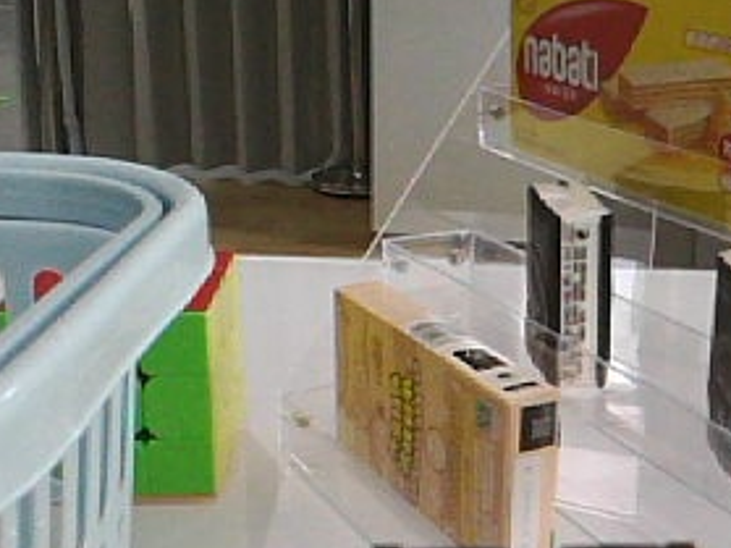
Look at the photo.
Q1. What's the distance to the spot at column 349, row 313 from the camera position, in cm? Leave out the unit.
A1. 59

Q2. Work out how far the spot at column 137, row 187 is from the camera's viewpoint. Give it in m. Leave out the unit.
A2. 0.39

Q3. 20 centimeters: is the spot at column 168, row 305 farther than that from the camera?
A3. Yes.

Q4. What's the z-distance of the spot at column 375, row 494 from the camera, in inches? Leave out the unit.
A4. 23

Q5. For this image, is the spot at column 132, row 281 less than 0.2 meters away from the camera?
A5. No.

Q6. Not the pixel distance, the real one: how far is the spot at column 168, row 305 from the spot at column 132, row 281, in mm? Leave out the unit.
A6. 26

